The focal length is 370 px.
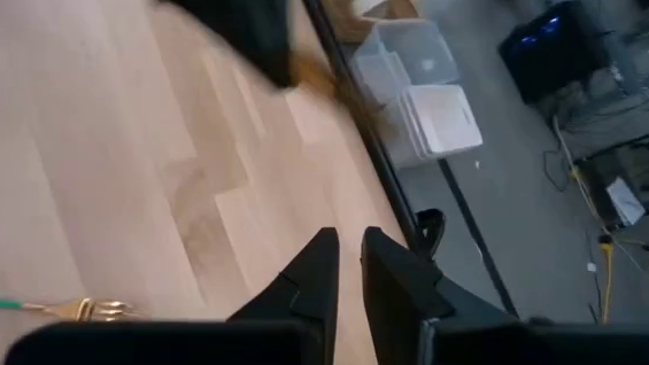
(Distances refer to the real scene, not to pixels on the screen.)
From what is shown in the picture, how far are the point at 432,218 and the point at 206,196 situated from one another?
0.32 metres

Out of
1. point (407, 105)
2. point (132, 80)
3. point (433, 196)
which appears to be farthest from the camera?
point (433, 196)

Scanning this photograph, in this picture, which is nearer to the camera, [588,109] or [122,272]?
[122,272]

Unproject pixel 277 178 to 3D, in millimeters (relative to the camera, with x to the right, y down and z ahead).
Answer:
(-58, -5, 460)

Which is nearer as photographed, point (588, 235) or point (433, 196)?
point (433, 196)

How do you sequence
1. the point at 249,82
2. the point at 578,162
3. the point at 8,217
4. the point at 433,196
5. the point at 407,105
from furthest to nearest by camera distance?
the point at 578,162
the point at 433,196
the point at 407,105
the point at 249,82
the point at 8,217

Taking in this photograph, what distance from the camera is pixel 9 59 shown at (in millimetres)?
350

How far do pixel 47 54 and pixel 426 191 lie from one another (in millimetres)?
1666

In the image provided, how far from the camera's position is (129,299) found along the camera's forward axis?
33.9 cm

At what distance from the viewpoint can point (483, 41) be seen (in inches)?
103.76

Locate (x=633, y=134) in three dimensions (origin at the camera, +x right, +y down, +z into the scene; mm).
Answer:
(2353, -363, 2875)

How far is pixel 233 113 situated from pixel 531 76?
8.737 ft

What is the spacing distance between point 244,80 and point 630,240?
3.13 metres

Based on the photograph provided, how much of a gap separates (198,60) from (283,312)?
456mm

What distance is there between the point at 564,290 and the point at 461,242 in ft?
2.72

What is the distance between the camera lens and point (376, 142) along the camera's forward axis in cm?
54.7

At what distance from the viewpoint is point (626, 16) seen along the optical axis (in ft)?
7.82

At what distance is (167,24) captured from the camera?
448mm

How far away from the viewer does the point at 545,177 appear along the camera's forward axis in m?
2.43

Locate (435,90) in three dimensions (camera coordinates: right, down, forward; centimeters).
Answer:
(51.0, -42.4, 172.3)

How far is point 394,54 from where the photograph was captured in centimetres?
197.6

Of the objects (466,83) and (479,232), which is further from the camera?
(466,83)

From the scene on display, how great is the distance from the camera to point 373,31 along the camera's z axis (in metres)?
1.66
